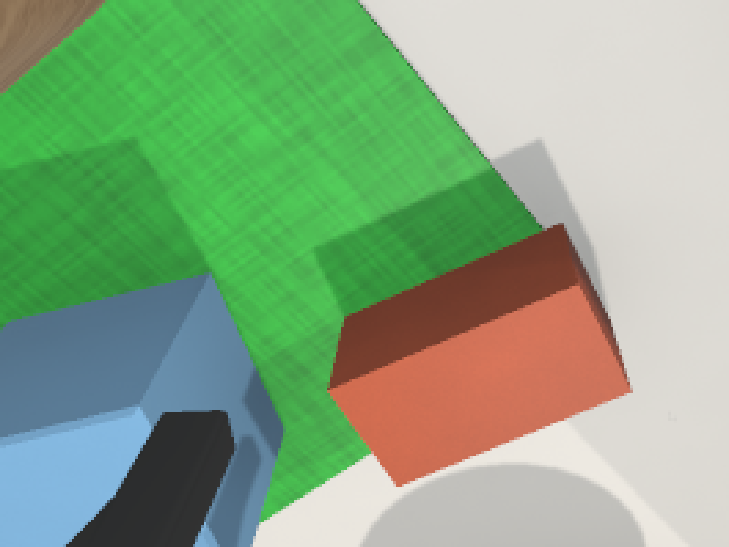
line length the spot at <284, 116> to the cube at <83, 432> (centimeters) ... 7
the spot at <61, 325> observed depth (centimeters) ... 21
camera-to-block at <477, 358> distance (centimeters) ... 18
the spot at <284, 116> depth value (centimeters) ... 19
the spot at <405, 64> distance from lens (centimeters) ... 18
the cube at <83, 432> camera depth (centimeters) ... 17
real distance the block at <477, 358> to the spot at <320, 114> (centimeters) ... 7
